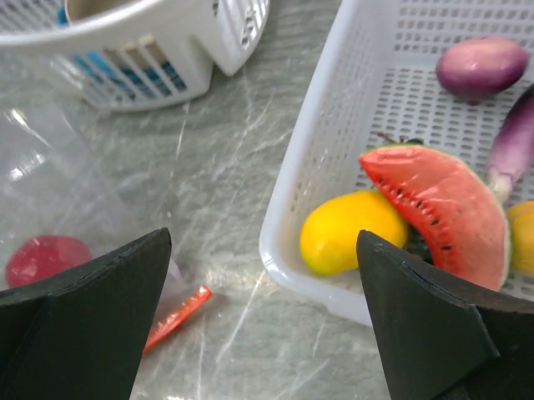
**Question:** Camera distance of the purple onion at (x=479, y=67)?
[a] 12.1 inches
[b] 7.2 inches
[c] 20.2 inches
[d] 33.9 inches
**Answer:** a

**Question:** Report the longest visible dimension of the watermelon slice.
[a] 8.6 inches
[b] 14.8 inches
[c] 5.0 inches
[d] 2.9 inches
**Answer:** c

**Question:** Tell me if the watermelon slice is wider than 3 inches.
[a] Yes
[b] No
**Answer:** b

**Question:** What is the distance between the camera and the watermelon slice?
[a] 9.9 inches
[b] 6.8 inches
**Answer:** a

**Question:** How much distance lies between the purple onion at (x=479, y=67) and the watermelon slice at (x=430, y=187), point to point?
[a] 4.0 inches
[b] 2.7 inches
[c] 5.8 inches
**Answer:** c

